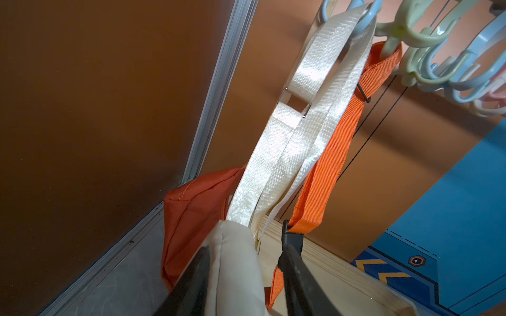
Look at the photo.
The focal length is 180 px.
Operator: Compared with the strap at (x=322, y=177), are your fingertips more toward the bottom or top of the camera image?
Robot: Bottom.
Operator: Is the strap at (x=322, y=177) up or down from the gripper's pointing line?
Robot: down
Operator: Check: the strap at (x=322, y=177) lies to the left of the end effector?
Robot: No.
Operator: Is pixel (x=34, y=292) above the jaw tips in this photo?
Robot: No.
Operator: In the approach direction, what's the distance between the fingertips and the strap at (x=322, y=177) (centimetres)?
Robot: 14.7
